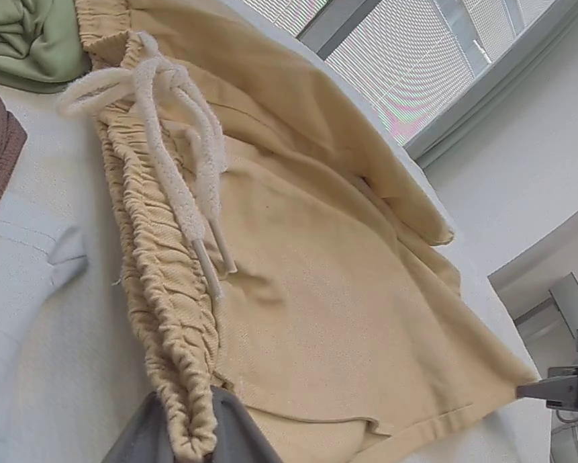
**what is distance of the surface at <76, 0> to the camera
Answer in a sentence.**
The distance from the camera to the surface at <76, 0> comes out to 135 millimeters.

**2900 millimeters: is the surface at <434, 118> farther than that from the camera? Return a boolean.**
false

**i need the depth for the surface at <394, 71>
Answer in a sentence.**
Along the camera's viewing axis, the surface at <394, 71> is 1633 millimeters out.

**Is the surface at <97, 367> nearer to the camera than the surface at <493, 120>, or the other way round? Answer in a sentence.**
Looking at the surface at <493, 120> and the surface at <97, 367>, what sits nearer the lens is the surface at <97, 367>.

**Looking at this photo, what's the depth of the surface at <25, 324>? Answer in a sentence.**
In this image, the depth of the surface at <25, 324> is roughly 72 millimeters.

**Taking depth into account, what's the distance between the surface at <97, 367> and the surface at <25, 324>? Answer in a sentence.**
A string stretched from the surface at <97, 367> to the surface at <25, 324> would measure 27 millimeters.

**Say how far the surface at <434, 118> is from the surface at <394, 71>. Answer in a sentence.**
The straight-line distance between the surface at <434, 118> and the surface at <394, 71> is 503 millimeters.

